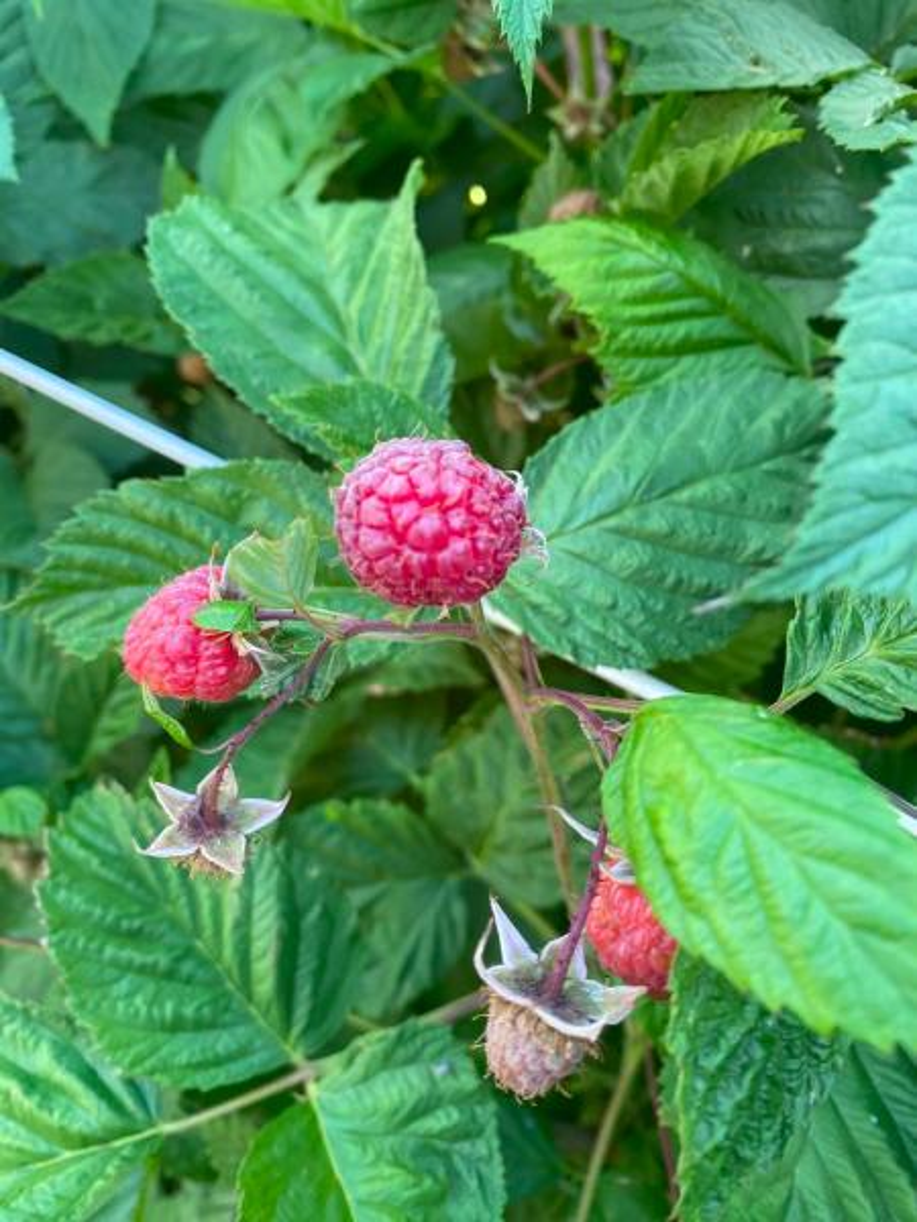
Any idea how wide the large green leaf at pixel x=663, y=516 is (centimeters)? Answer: roughly 3.2 cm
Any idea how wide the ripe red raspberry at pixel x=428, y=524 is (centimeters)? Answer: roughly 1.9 cm
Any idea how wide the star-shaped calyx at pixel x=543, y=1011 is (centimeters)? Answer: roughly 2.0 cm
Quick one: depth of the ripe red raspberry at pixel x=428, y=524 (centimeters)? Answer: roughly 22.4 cm
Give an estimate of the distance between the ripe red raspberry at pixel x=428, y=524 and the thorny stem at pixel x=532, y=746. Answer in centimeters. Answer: roughly 4.4 cm
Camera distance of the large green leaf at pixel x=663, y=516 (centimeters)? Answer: roughly 27.3 cm
